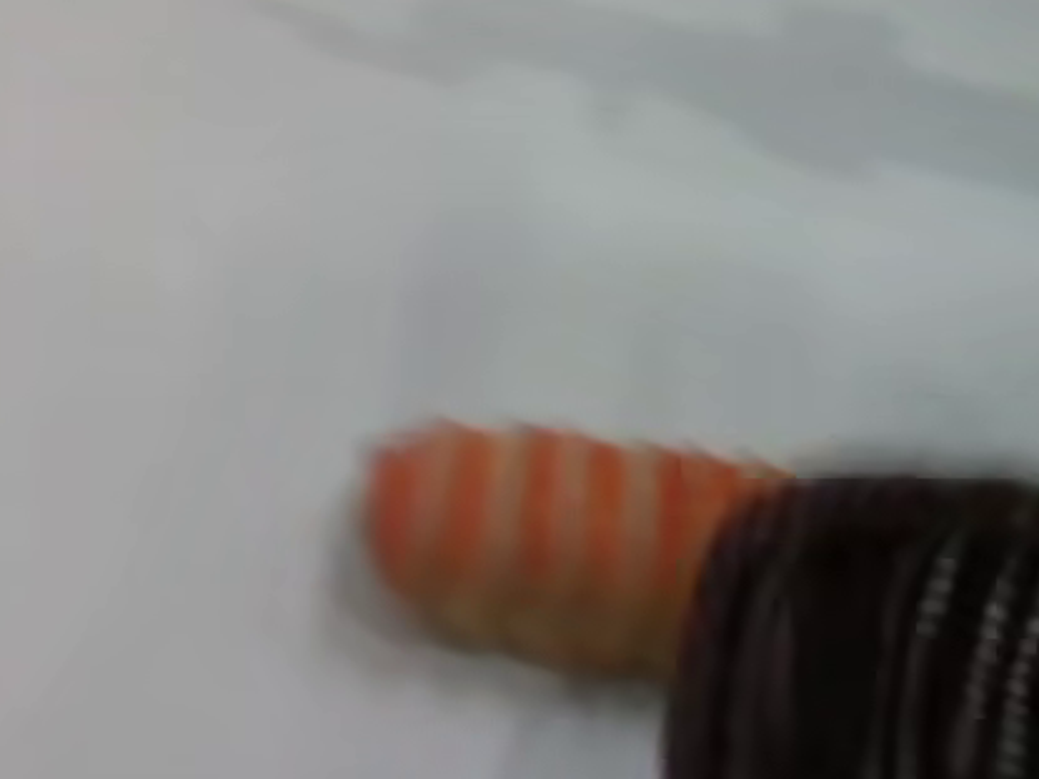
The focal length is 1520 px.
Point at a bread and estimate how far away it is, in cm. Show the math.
Position in the image: (557, 542)
Edge pixels: (542, 661), (580, 436)
Size in the image = √((580 - 542)² + (661 - 436)²) = 228 px
Real size ≈ 7.3 cm
Depth = focal length × real size / size in the image = 1520 × 7.3 / 228 = 48.7 cm
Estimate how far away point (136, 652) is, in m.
0.48
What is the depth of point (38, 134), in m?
0.65
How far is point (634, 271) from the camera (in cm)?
61.0
